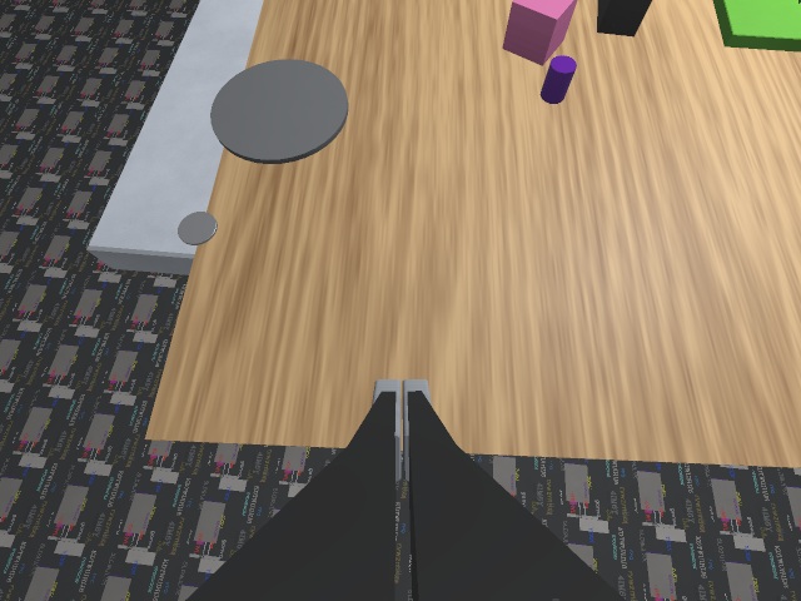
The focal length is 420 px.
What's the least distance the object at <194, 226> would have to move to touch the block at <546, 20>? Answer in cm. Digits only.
24
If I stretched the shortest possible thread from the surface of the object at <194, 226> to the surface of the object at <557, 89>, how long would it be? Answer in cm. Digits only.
23
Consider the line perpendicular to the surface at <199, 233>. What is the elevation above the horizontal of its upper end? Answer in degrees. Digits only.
90
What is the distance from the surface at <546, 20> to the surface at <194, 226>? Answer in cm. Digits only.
26
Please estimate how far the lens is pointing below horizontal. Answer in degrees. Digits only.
66
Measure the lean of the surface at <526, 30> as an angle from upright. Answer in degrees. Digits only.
0
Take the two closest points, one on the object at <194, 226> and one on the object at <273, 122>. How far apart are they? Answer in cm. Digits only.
5
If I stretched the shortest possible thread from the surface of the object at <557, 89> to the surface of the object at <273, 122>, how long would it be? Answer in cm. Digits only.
13
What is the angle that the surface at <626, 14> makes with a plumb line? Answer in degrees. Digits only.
0
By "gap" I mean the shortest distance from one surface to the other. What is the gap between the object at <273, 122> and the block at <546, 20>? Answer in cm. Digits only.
12
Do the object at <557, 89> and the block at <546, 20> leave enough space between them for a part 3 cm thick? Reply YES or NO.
NO.
